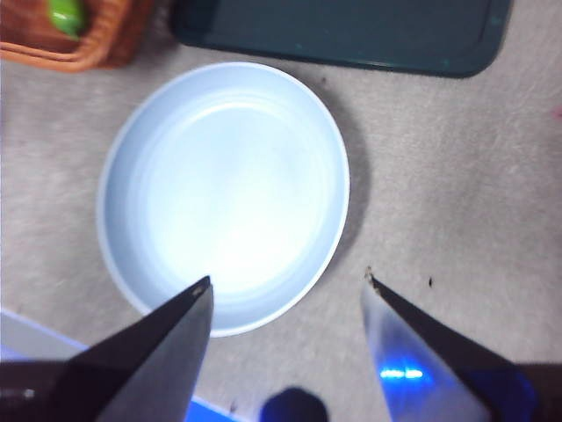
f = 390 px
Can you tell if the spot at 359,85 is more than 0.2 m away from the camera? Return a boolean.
True
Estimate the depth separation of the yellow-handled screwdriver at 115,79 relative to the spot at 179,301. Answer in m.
Not in this picture
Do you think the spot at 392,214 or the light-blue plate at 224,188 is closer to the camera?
spot at 392,214
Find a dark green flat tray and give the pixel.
342,36
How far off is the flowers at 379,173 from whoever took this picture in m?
Not in this picture
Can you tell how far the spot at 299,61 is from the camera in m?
0.313
